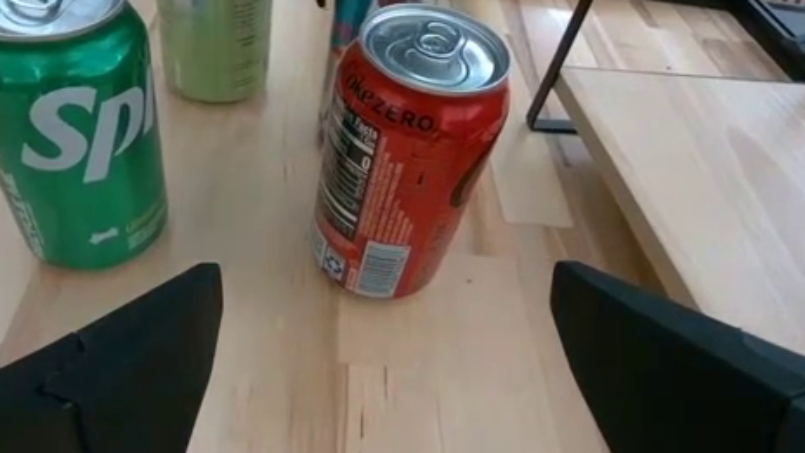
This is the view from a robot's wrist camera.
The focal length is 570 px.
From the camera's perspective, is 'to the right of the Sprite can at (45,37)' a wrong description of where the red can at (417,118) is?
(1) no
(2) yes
(1)
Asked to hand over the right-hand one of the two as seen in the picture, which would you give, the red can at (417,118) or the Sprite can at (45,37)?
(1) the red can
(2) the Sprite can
(1)
